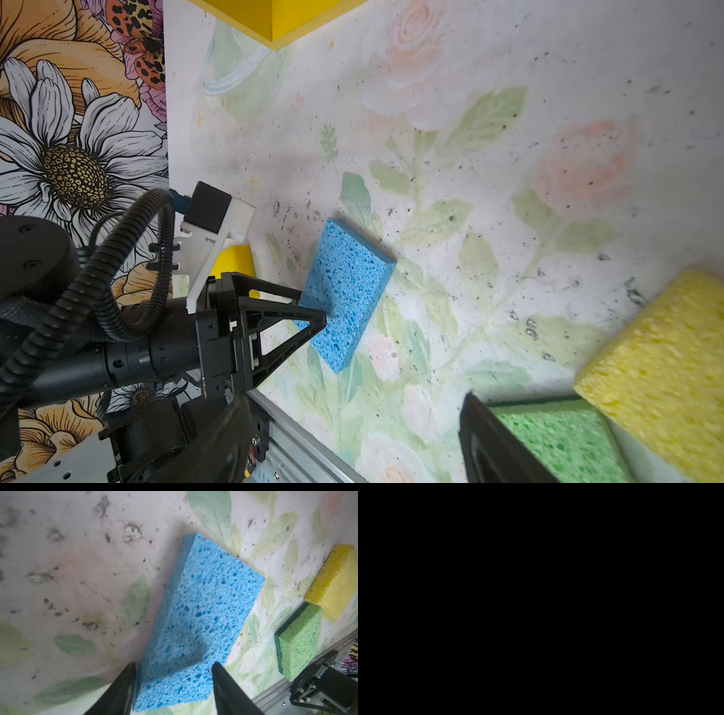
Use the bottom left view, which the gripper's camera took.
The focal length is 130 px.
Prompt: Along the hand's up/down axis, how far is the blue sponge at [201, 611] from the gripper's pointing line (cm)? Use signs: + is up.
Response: 4.3

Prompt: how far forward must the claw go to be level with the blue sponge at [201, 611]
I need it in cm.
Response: 1.1

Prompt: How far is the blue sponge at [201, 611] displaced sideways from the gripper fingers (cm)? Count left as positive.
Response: -1.9

